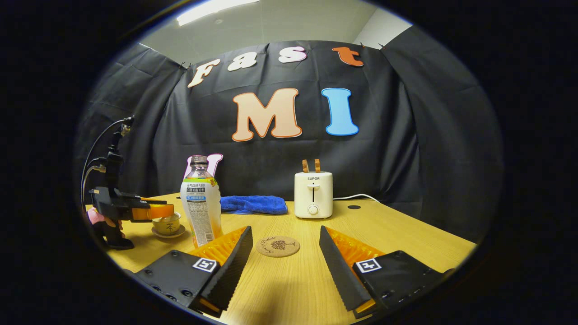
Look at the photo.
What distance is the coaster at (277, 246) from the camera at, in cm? Approximately 27.7 cm.
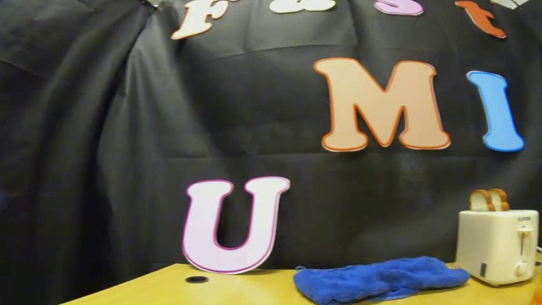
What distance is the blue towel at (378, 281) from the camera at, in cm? Approximately 36.5 cm.
